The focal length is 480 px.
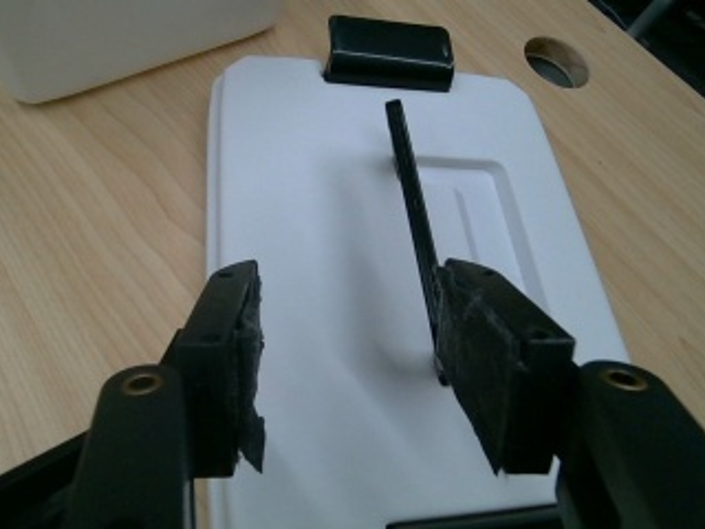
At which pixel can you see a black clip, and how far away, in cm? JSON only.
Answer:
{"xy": [388, 51], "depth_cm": 24.9}

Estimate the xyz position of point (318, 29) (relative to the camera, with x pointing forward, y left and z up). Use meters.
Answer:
(0.300, 0.022, 0.148)

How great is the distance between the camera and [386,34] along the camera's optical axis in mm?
252

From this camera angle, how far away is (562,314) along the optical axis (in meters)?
0.22

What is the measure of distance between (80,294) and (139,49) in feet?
0.42

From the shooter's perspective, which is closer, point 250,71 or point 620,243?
point 250,71

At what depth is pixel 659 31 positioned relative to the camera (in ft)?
5.67

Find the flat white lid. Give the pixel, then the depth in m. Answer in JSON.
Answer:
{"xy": [329, 199], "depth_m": 0.212}

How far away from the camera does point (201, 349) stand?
0.227ft

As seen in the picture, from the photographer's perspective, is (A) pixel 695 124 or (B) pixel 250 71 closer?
(B) pixel 250 71

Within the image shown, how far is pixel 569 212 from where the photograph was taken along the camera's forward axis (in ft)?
0.82

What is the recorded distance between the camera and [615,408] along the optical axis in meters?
0.07

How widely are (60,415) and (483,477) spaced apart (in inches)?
6.21

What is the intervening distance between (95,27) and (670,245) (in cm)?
32.7

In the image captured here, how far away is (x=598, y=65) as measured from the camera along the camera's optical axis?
0.36 m

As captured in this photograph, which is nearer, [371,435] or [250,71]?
[371,435]

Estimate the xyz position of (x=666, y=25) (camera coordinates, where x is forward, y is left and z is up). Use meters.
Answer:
(1.757, -1.084, 0.831)

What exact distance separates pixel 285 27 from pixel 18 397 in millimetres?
247

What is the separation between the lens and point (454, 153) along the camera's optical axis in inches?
9.66
